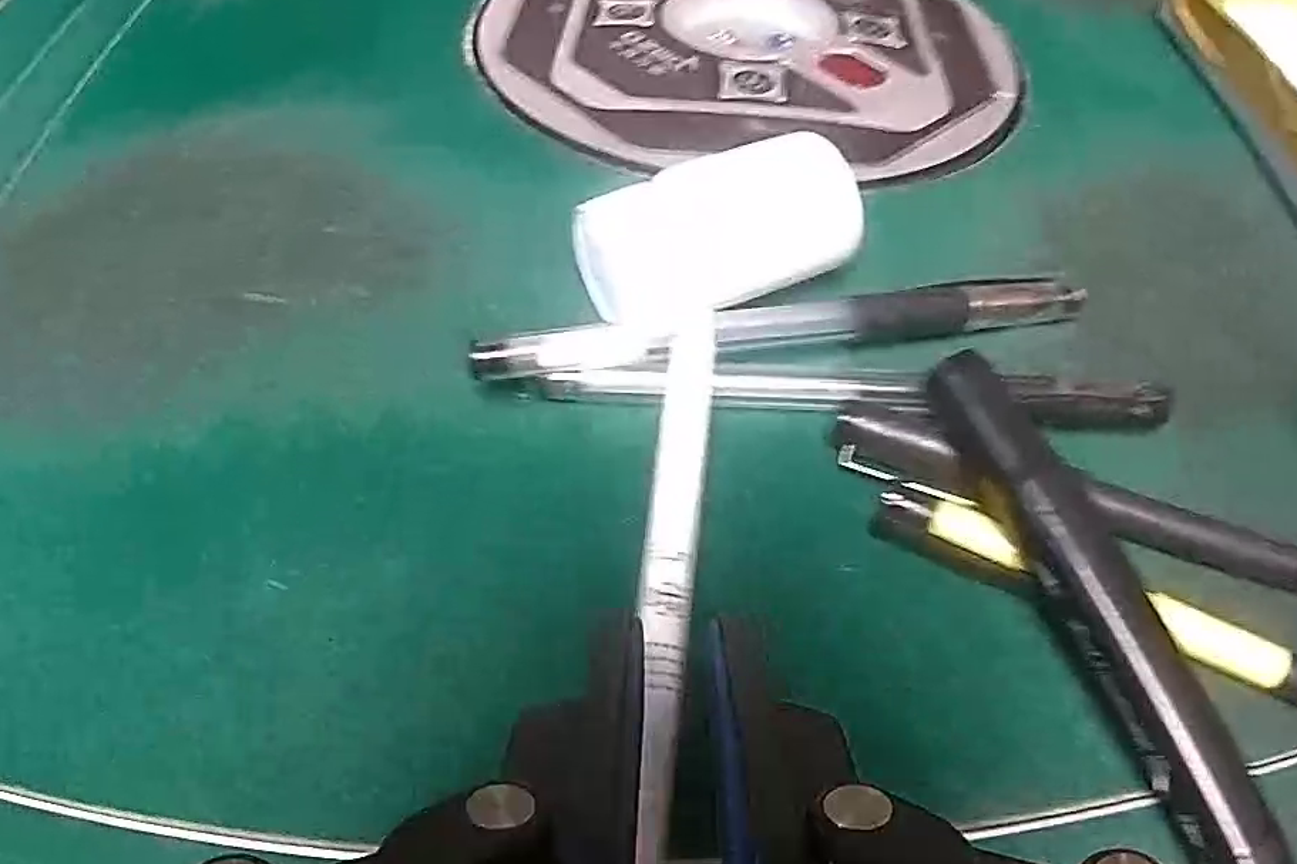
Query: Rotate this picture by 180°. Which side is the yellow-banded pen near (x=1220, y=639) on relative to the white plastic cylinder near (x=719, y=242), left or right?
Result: left
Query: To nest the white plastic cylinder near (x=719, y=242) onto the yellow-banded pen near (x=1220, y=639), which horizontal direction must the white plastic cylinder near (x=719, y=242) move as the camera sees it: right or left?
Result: right
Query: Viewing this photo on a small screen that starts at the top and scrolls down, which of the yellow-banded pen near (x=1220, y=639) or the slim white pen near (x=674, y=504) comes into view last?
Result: the yellow-banded pen
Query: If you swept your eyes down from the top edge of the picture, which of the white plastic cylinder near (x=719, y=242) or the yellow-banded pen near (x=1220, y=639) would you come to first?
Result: the white plastic cylinder
